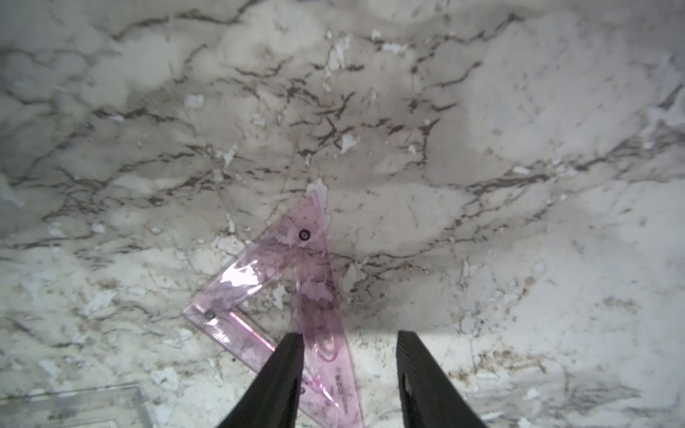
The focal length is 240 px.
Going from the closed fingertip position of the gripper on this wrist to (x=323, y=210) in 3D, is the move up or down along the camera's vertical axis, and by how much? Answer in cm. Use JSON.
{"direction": "up", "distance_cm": 5.1}

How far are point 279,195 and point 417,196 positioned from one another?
0.05 meters

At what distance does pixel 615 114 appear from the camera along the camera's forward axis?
84 mm

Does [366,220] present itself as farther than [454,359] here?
No

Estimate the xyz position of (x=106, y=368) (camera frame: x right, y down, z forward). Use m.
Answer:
(-0.099, 0.061, 0.100)

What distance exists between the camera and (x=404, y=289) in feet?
0.32

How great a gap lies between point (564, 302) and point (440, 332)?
0.182 ft

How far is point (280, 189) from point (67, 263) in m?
0.08

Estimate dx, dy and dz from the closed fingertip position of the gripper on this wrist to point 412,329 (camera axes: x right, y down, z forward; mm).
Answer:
(29, -4, 8)

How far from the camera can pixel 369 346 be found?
104 mm

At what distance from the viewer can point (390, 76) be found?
7.7 centimetres

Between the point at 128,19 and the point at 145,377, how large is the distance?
124 millimetres

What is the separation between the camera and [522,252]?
96 mm

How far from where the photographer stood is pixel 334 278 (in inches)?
3.72

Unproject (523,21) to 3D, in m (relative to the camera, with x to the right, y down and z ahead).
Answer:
(0.056, -0.055, 0.075)

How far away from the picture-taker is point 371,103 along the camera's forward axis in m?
0.08

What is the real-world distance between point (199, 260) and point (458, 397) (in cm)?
9.3

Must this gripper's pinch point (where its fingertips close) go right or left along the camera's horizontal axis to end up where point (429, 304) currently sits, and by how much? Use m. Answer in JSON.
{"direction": "right", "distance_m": 0.035}

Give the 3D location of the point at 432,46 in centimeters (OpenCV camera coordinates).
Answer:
(2.8, -4.8, 7.5)

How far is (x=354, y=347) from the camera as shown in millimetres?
104

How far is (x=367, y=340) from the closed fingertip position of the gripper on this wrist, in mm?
13

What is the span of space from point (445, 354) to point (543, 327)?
46 millimetres

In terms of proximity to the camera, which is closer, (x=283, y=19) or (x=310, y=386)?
(x=283, y=19)

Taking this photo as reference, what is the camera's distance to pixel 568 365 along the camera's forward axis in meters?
0.11
